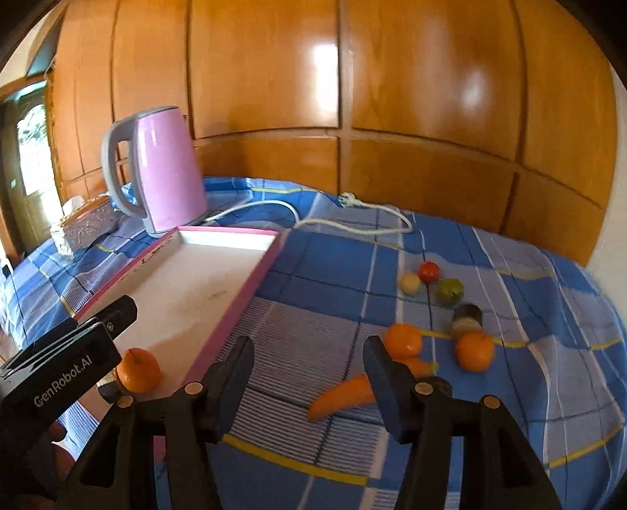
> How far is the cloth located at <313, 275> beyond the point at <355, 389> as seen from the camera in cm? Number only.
15.0
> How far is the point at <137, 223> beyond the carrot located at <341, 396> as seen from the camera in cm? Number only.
32.6
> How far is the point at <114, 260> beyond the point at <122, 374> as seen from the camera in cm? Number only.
20.2
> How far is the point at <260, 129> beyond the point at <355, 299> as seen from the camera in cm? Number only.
22.2
